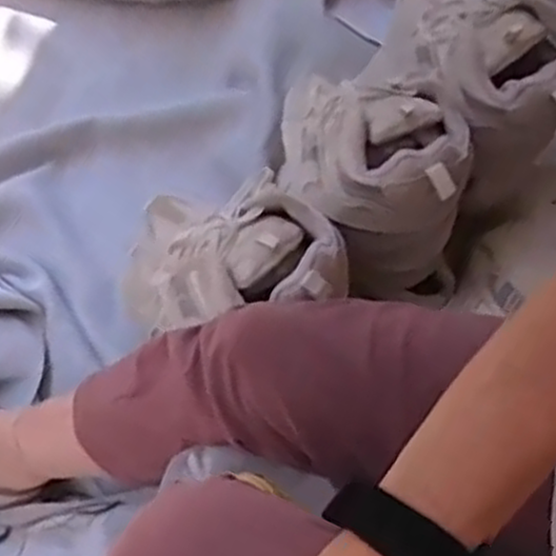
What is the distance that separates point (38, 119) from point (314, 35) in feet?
1.239

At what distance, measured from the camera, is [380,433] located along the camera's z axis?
0.501 m

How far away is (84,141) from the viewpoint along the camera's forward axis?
39.14 inches

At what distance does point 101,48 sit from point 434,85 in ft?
1.883

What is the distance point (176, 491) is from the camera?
16.59 inches

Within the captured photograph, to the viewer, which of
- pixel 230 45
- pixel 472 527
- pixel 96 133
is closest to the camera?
pixel 472 527

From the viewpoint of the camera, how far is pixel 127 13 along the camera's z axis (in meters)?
1.161

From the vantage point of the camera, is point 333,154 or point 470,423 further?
point 333,154

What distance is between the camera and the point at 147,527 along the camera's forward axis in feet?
1.334

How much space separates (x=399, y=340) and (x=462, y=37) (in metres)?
0.331

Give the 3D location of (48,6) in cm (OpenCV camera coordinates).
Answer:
(-30.4, -36.2, 117.9)

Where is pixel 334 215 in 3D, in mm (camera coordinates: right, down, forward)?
(50, -53, 722)

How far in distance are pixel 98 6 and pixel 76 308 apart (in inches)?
18.11

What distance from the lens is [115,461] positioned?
0.688 meters

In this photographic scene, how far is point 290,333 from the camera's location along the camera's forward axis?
21.23 inches

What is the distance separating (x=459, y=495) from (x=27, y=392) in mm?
694

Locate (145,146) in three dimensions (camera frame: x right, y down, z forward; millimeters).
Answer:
(-149, -149, 987)

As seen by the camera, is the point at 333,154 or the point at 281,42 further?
the point at 281,42

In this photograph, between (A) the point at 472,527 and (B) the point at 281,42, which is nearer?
(A) the point at 472,527

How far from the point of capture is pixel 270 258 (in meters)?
0.670

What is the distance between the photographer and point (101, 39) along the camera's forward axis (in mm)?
1143

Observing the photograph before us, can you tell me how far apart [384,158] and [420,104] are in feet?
0.178

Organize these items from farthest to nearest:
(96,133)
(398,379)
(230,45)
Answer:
(230,45) > (96,133) > (398,379)
